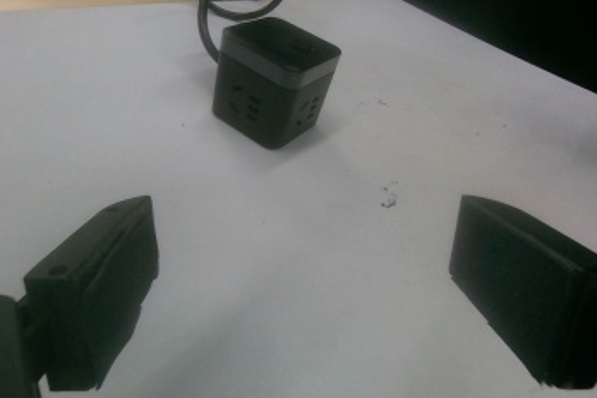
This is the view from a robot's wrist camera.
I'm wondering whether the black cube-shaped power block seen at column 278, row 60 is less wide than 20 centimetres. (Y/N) Y
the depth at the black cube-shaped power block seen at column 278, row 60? about 20.7 centimetres
